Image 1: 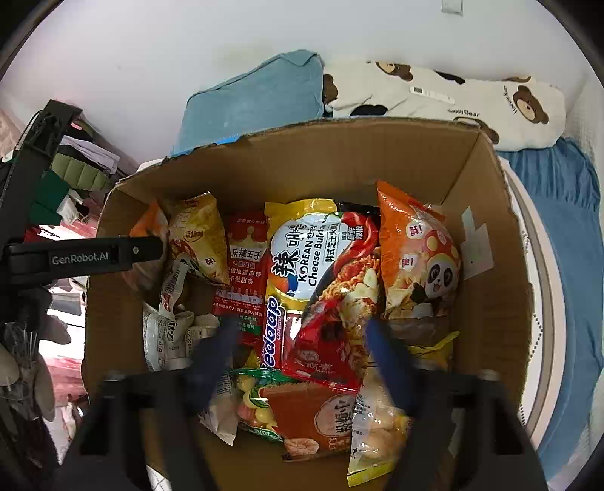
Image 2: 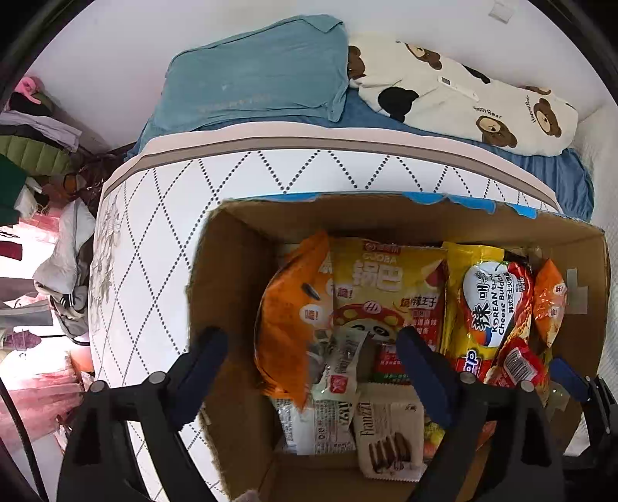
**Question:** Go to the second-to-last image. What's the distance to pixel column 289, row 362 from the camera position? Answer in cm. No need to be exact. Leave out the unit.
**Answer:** 15

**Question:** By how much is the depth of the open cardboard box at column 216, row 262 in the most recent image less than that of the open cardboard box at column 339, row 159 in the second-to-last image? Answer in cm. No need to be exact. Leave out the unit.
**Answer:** 5

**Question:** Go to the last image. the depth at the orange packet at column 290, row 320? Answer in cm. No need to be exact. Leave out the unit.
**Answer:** 13

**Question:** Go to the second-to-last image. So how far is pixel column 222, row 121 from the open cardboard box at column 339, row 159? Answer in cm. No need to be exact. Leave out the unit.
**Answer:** 84

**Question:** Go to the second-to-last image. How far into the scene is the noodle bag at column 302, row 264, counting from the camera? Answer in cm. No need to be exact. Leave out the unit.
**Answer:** 19

